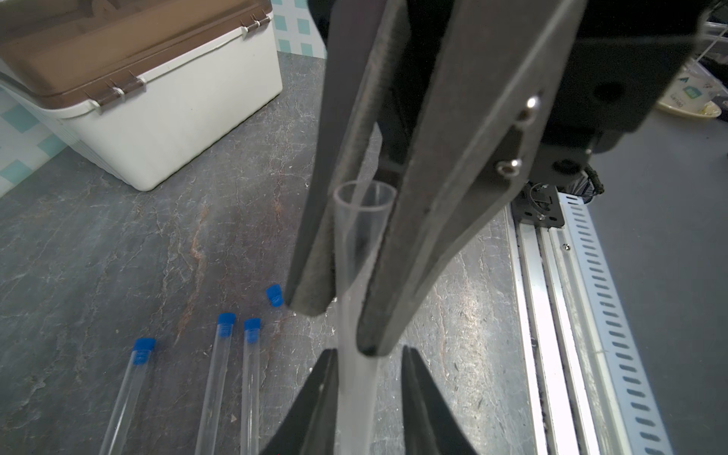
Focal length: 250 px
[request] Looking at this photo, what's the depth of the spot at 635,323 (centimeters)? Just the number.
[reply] 30.7
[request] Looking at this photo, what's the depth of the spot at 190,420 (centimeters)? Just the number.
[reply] 23.1
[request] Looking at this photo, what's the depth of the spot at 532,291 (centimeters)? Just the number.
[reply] 32.2
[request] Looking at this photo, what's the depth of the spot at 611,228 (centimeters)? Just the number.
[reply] 38.4
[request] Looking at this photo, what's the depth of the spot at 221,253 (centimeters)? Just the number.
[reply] 32.3
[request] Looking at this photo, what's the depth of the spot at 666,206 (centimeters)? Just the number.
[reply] 41.6
